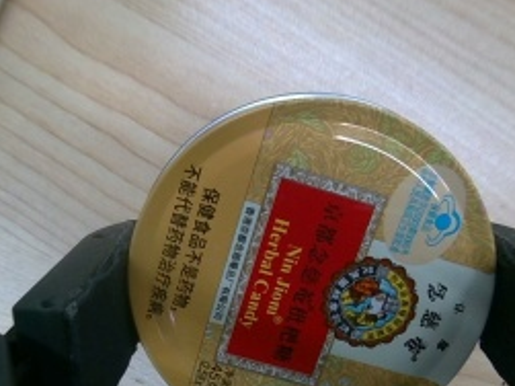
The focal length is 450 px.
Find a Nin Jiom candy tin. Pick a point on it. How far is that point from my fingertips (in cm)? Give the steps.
Where the fingertips would meet: at (303, 249), depth ~ 11.2 cm
Nin Jiom candy tin: at (312, 251), depth ~ 8.2 cm
Forward = object depth - fingertip depth = 8.2 - 11.2 = -3.0 cm
Right of the fingertips ~ -0.1 cm
Down from the fingertips ~ -0.1 cm
Distance = sqrt(forward**2 + right**2 + down**2) = sqrt((-3.0)**2 + (-0.1)**2 + (-0.1)**2) = 3.0 cm
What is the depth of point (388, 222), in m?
0.08
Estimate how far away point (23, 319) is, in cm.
6.6
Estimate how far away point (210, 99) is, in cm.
14.4
